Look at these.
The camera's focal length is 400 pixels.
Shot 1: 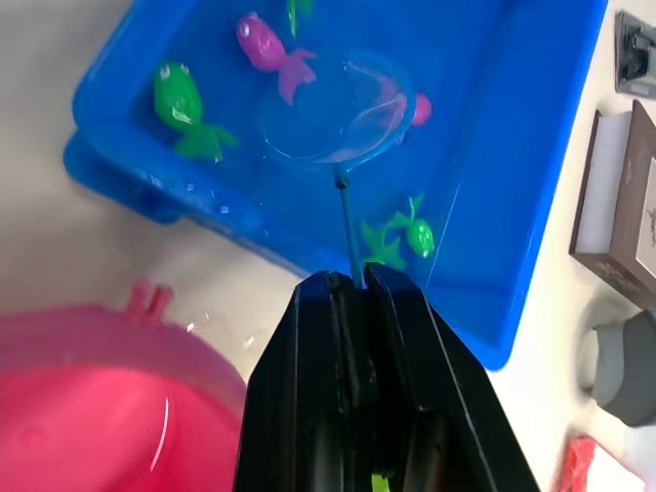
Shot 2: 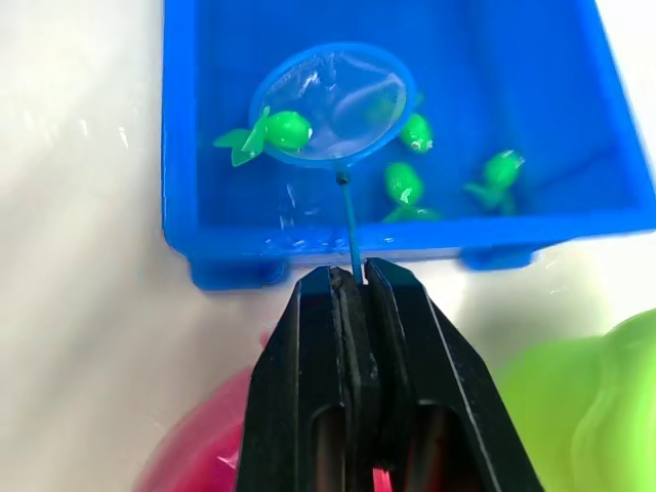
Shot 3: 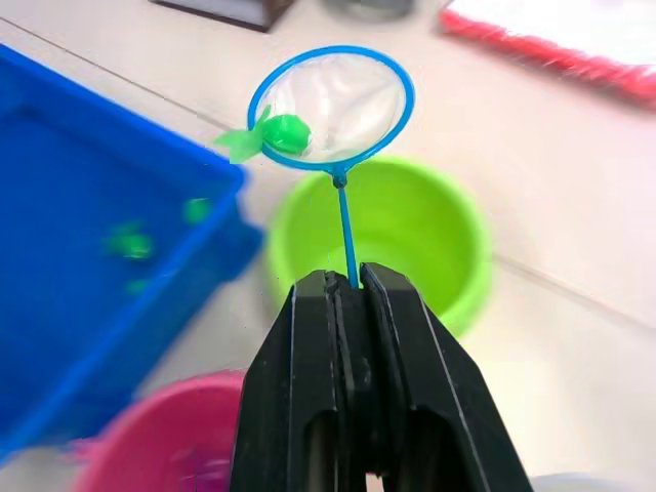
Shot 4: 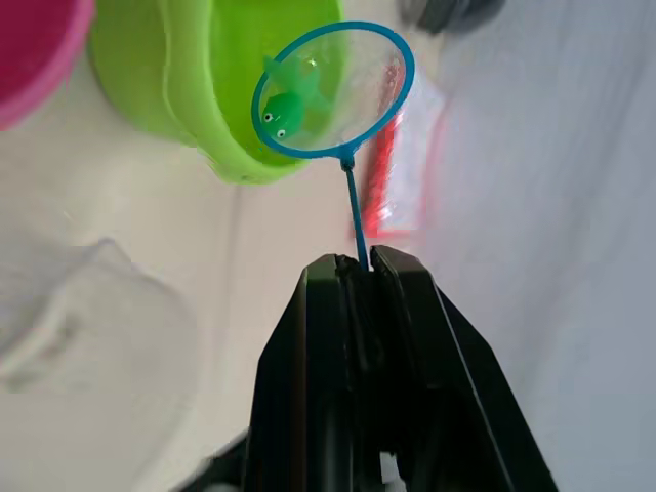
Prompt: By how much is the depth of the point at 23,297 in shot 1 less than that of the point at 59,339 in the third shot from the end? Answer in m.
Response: 0.046 metres

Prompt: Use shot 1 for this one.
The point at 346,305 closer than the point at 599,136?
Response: yes

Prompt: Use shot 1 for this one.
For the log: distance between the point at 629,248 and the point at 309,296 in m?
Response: 0.426 metres

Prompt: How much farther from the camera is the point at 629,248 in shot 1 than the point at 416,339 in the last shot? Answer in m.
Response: 0.322 metres

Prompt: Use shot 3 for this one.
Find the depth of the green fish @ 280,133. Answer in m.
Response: 0.181 metres

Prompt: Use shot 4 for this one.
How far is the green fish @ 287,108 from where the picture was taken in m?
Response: 0.184 metres

